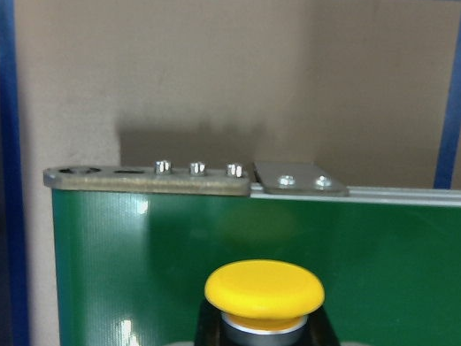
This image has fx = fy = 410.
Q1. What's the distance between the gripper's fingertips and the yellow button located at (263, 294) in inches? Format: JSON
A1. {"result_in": 1.4}

